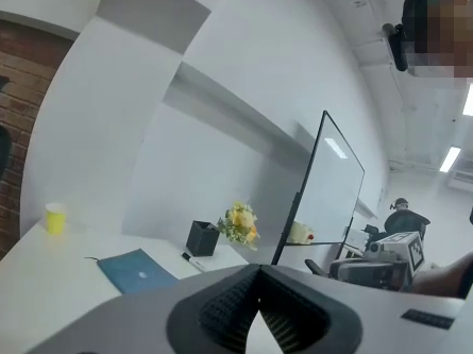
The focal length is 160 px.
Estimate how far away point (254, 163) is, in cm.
102.3
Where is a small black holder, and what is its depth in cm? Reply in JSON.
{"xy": [202, 238], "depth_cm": 56.5}
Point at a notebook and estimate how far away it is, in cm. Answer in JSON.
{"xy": [134, 272], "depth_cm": 33.7}
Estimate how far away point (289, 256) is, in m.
1.53
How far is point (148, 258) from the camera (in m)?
0.42
